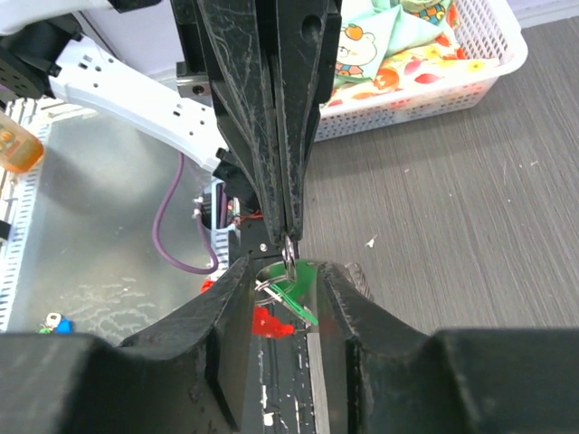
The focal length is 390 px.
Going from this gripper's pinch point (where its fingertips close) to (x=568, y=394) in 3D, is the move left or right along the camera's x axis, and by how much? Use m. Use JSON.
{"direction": "right", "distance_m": 0.025}

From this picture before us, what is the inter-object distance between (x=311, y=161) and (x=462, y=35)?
30.3 centimetres

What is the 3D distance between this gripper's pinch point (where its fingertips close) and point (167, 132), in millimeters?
340

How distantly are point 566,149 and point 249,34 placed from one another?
547mm

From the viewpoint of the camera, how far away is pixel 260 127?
0.482 feet

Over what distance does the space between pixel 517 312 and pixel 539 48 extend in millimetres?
416

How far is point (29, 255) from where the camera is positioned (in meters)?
0.64

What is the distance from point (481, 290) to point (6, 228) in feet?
2.46

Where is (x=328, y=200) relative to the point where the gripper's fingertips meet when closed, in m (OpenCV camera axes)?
(0.059, -0.044, 0.420)

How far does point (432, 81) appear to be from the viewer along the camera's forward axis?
1.720 ft

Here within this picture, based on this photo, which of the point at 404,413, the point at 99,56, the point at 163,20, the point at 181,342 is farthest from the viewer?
the point at 163,20

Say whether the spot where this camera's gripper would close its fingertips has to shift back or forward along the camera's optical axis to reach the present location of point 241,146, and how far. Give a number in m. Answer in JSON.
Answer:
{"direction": "forward", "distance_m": 0.039}

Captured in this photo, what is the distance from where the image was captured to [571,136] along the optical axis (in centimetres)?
52.8

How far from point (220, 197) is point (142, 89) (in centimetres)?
21.6

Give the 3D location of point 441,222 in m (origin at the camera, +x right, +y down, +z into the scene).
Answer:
(0.203, 0.008, 0.517)

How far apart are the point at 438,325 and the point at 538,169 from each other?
25.4cm

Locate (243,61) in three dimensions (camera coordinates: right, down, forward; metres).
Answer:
(-0.016, -0.055, 0.139)

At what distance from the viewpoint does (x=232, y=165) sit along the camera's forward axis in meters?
0.45

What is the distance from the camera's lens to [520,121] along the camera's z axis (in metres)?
0.55

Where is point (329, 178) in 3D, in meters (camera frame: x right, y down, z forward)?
(0.060, -0.057, 0.582)

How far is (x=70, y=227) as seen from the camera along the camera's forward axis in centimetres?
65.1

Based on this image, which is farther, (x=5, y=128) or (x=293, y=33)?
(x=5, y=128)

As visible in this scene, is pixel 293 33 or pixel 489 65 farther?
pixel 489 65

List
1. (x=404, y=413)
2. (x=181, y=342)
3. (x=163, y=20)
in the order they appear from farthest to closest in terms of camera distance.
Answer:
(x=163, y=20) → (x=181, y=342) → (x=404, y=413)

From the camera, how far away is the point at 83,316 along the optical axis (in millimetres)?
573

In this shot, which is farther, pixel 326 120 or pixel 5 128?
pixel 5 128

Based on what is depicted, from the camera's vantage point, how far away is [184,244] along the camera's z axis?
589 millimetres
